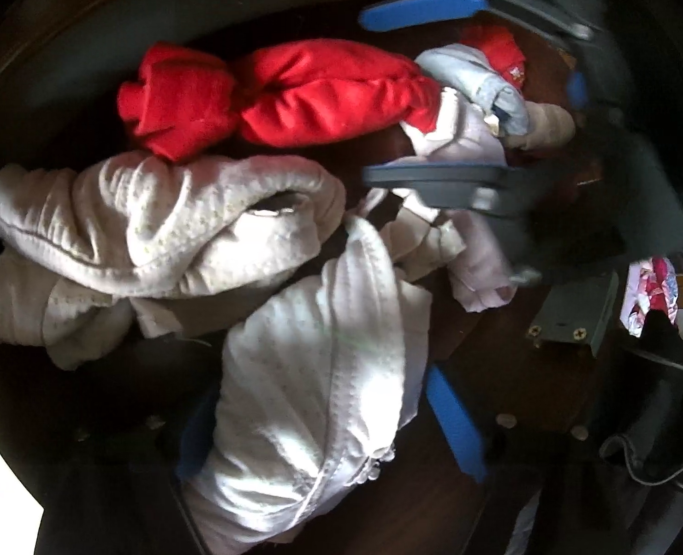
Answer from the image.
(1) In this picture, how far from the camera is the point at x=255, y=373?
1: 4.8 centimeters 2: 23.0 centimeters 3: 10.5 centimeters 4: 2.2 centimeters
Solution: 3
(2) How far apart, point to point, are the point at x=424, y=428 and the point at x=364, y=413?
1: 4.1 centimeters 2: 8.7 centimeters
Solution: 2
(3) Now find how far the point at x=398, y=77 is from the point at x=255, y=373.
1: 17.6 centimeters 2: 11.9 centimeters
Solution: 1
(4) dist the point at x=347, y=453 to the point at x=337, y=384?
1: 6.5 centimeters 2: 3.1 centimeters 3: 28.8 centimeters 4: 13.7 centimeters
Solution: 2
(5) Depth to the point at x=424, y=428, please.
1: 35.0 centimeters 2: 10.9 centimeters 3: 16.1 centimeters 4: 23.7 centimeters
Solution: 3
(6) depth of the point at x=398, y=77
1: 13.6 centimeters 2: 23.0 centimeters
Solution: 1
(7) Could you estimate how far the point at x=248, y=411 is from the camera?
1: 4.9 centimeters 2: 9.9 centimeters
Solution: 2
